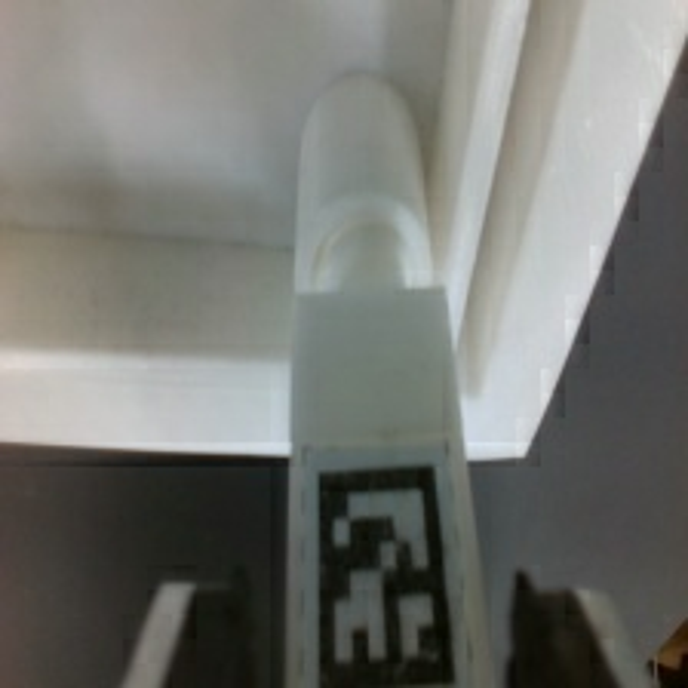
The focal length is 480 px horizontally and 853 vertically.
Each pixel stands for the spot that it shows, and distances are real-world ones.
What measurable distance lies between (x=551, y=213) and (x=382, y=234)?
0.125 ft

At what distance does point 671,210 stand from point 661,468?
0.090 meters

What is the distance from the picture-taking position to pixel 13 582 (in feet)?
0.786

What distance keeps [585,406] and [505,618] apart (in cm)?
11.0

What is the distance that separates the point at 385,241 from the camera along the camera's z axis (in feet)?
0.349

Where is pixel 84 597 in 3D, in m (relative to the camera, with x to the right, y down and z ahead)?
(-0.135, 0.074, 0.248)

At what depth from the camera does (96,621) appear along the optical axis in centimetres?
26.1

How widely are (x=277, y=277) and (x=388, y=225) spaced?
46mm

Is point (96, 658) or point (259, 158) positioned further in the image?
point (96, 658)

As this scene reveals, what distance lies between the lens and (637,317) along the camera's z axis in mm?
167

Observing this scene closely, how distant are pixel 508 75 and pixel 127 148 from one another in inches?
3.83

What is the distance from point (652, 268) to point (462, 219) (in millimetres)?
87

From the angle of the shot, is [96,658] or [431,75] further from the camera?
[96,658]

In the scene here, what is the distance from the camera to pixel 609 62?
0.303 ft

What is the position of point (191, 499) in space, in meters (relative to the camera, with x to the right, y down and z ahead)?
(-0.068, 0.039, 0.210)

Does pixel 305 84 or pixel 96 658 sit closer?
pixel 305 84

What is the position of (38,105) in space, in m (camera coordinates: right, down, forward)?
(-0.079, -0.033, 0.124)

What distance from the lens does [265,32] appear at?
11.7cm

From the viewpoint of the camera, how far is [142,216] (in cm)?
14.0

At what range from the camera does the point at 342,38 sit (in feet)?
0.385

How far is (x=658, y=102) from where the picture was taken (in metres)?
0.095

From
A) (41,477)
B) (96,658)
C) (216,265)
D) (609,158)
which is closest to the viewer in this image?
(609,158)

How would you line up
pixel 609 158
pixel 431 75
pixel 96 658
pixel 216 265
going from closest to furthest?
pixel 609 158 < pixel 431 75 < pixel 216 265 < pixel 96 658
